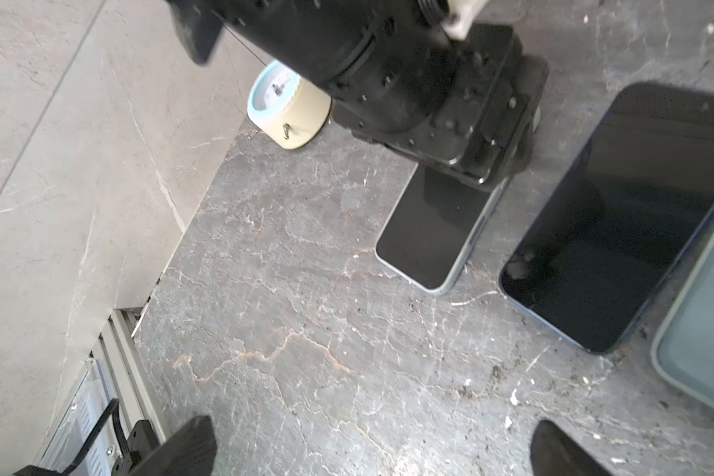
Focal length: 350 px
(1) Quick sanity check: is the phone at (x=669, y=149) closer than 20 inches to the end effector tips? Answer yes or no.
Solution: yes
